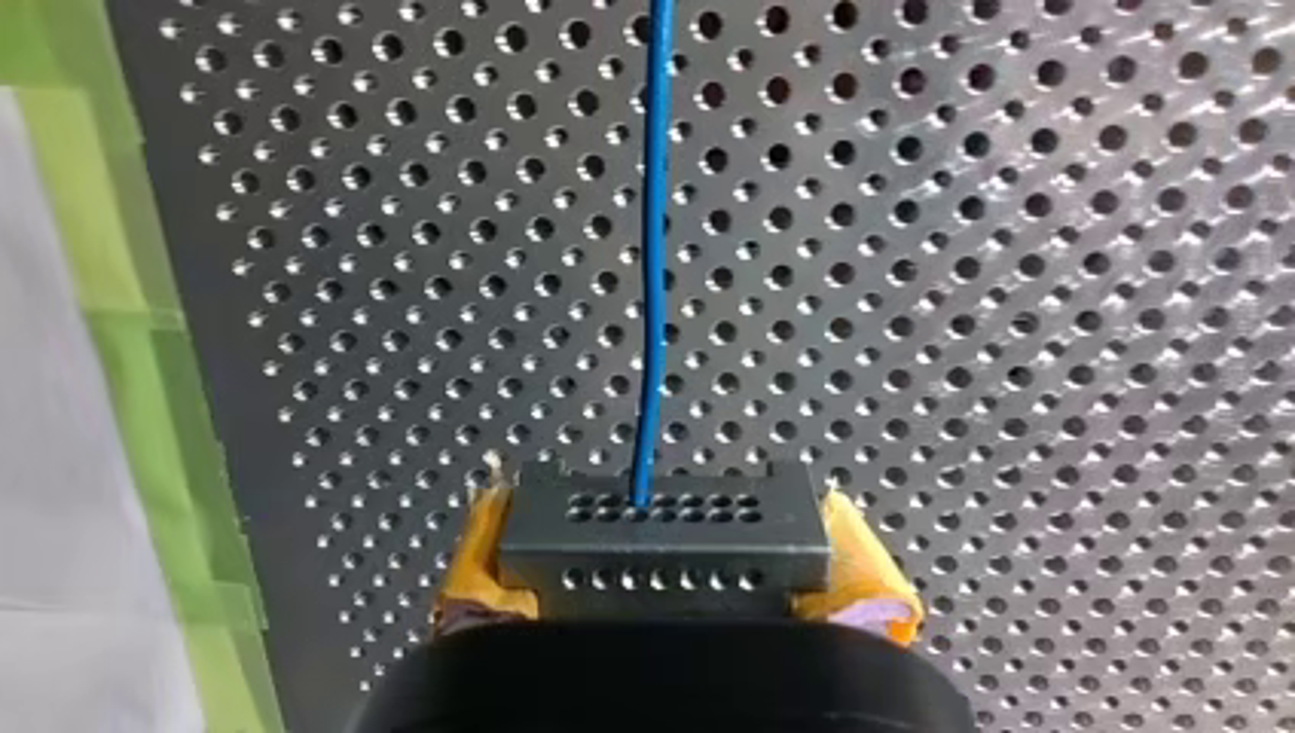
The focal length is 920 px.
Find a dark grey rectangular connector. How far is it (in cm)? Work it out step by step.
Pixel: (713, 554)
Endpoints: (502, 539), (826, 539)
Size in pixels = 826 - 502 = 324 px
Real size ≈ 4.1 cm
Distance = focal length * real size / size in pixels = 920 * 4.1 / 324 = 11.6 cm
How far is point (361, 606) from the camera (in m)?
0.401
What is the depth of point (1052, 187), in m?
0.289
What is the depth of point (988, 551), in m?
0.354
